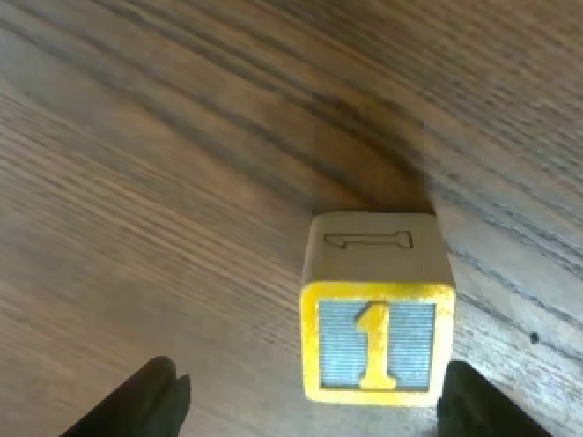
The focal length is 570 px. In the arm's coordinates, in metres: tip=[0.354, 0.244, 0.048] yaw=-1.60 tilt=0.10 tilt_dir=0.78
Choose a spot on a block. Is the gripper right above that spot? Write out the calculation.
Block: pixel (379, 295)
Spot straight below the gripper: (314, 314)
Offset right in the picture ≈ 0.013 m
Offset up in the picture ≈ 0.005 m
Picture right, in the arm's axes = (cos(yaw), sin(yaw)) = (cos(-1.60), sin(-1.60)) = (-0.029, -1.000)
Picture up, in the arm's axes = (-sin(yaw), cos(yaw)) = (1.000, -0.029)
Move = offset right × picture right + offset up × picture up = 0.013 × (-0.029, -1.000) + 0.005 × (1.000, -0.029) = (0.005, -0.013) m
New position = tip + move = (0.354, 0.244) + (0.005, -0.013) = (0.359, 0.231) m
Length of the move = √(0.005² + (-0.013)²) = 0.014 m
Lined up (within 0.02 m)? 0.014 < 0.02, so yes
